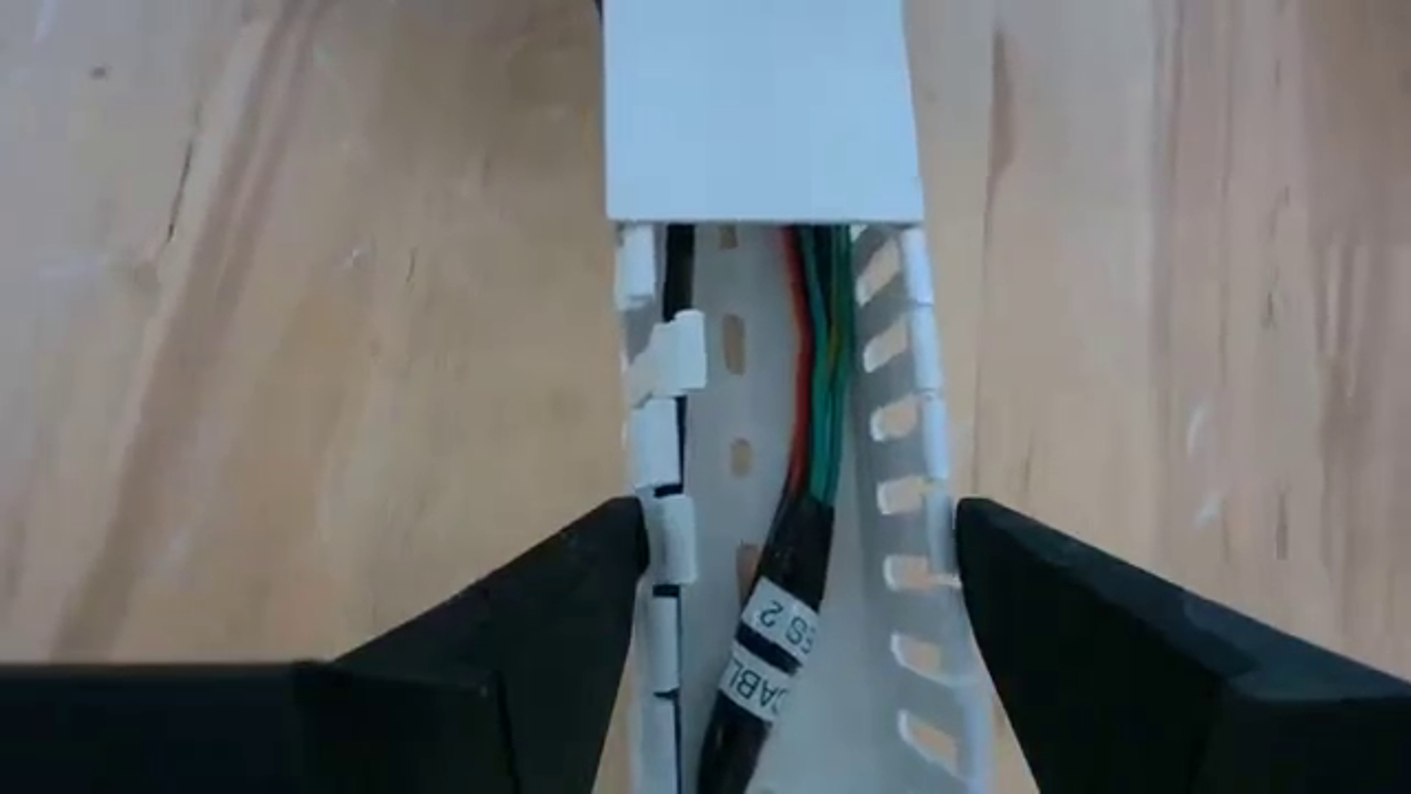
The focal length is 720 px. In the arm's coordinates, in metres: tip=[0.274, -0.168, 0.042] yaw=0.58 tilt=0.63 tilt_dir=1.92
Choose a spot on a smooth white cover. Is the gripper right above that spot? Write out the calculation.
Smooth white cover: at (766, 106)
Where the gripper would land: (766, 535)
Offset right in the image ≈ -0.005 m
Offset up in the image ≈ 0.062 m
Image right, in the arm's axes = (cos(yaw), sin(yaw)) = (cos(0.58), sin(0.58)) = (0.836, 0.548)
Image up, in the arm's axes = (-sin(yaw), cos(yaw)) = (-0.548, 0.836)
Move = offset right * image right + offset up * image up = -0.005 * (0.836, 0.548) + 0.062 * (-0.548, 0.836) = (-0.038, 0.049) m
Goal = tip + move = (0.274, -0.168) + (-0.038, 0.049) = (0.236, -0.119) m
Length of the move = sqrt((-0.038)^2 + 0.049^2) = 0.062 m
Lined up (within 0.02 m)? 0.062 >= 0.02, so no
